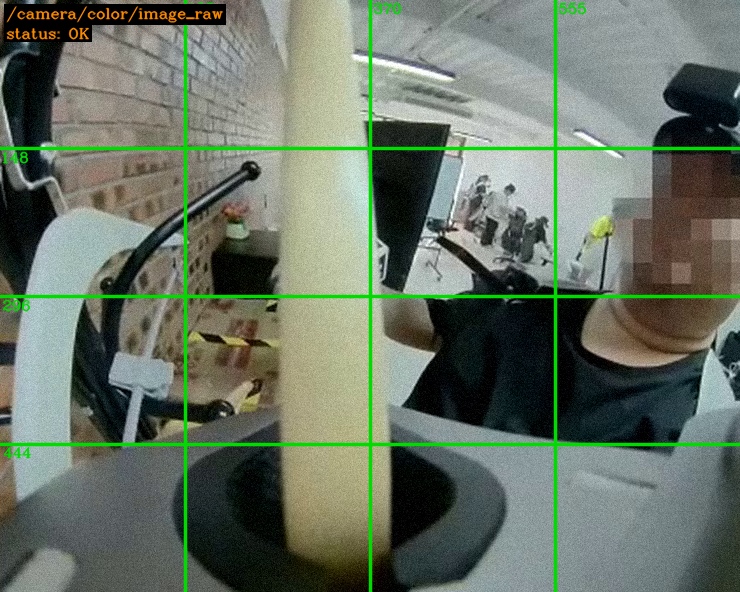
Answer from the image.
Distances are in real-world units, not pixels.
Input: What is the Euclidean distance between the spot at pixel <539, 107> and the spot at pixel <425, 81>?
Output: ~2.05 m
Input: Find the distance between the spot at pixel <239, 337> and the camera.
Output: ~0.96 m
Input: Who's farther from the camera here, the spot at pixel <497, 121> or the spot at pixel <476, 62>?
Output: The spot at pixel <497, 121>
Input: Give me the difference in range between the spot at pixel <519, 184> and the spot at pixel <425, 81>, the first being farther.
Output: ~1.65 m
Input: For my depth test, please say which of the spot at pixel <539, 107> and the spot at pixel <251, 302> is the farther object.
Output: The spot at pixel <539, 107>
